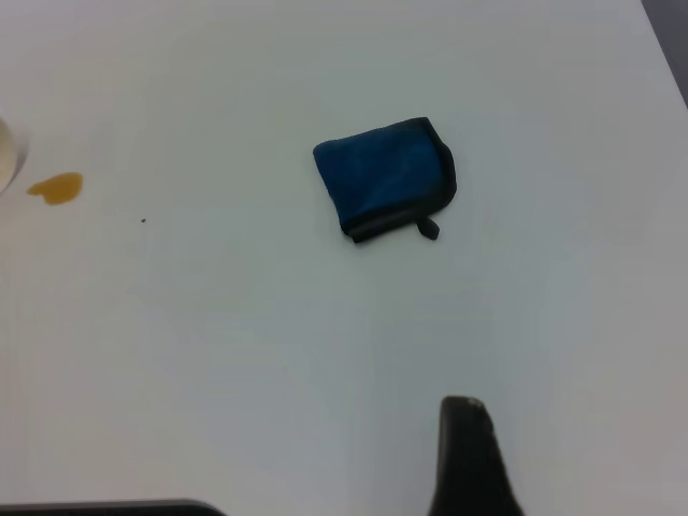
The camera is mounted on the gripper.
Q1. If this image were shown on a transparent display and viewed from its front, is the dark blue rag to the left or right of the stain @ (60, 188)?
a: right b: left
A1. a

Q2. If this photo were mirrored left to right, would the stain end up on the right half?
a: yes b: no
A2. a

